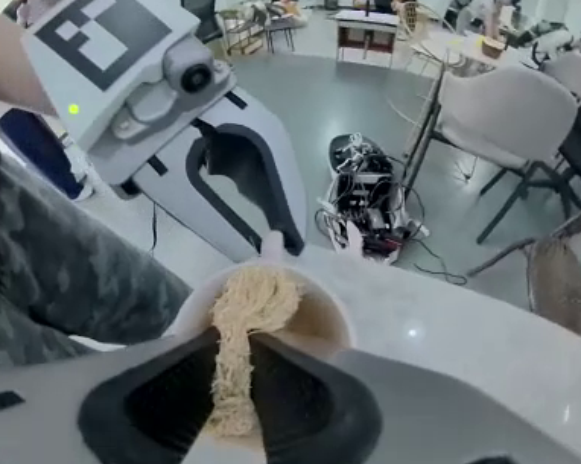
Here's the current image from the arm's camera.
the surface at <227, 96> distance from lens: 126 mm
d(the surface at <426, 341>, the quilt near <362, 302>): not in the image
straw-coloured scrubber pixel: <247, 300>
